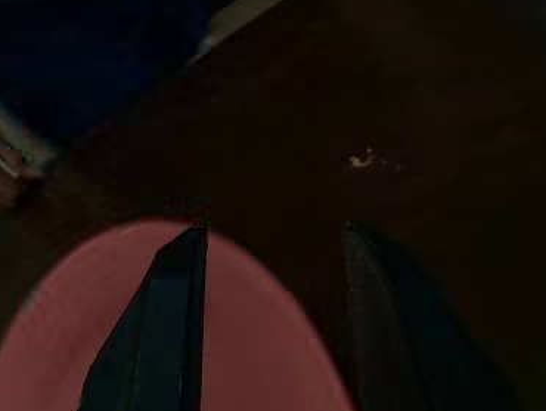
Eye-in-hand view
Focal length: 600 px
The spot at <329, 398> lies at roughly 19 centimeters from the camera.
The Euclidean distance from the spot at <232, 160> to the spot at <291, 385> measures 21 centimeters.
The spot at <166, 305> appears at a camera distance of 8 centimeters.
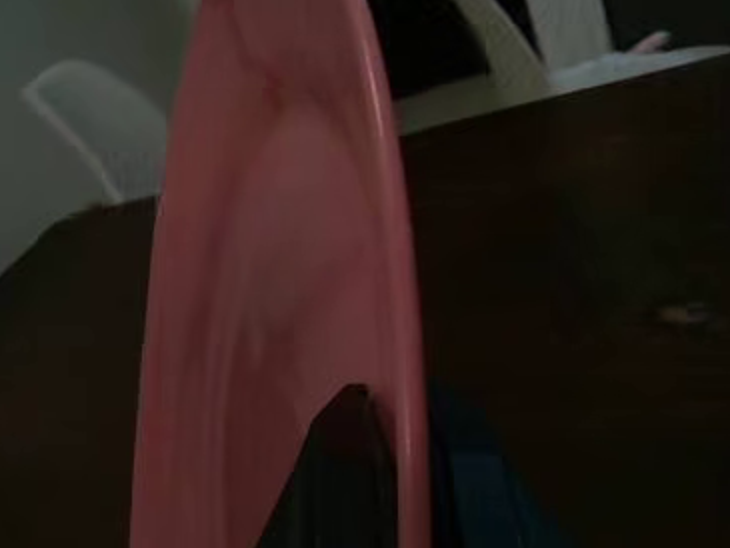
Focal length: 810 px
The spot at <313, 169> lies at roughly 15 centimeters from the camera.
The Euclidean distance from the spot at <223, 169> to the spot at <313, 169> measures 5 centimeters.
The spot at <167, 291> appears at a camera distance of 21 centimeters.
